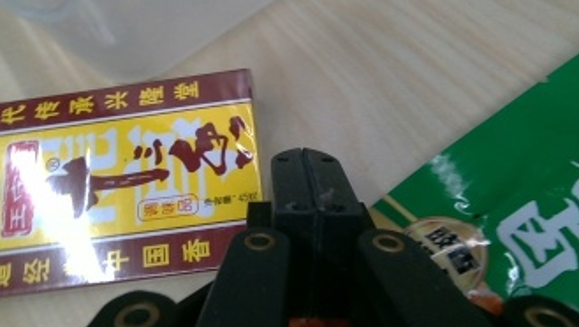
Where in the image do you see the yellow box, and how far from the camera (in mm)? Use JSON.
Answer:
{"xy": [65, 185], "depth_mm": 127}

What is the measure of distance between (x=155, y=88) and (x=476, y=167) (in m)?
0.11

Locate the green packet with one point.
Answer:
[542,204]

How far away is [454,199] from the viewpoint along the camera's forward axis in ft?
0.39

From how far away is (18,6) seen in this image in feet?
0.50

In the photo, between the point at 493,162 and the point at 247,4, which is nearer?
the point at 493,162

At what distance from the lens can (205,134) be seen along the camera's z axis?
131mm

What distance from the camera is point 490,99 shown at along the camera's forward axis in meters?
0.14

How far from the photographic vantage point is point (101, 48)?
0.15 meters

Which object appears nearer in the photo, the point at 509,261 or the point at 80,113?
the point at 509,261

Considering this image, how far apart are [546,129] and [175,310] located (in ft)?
0.41

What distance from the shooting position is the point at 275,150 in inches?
5.31

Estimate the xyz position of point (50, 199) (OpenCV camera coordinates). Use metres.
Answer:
(-0.082, 0.012, 0.126)

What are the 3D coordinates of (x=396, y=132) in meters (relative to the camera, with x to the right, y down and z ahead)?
(0.037, -0.011, 0.135)

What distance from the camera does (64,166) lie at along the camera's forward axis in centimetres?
12.8

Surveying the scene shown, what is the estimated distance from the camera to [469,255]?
0.362 ft

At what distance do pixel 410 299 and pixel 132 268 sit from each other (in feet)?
0.31
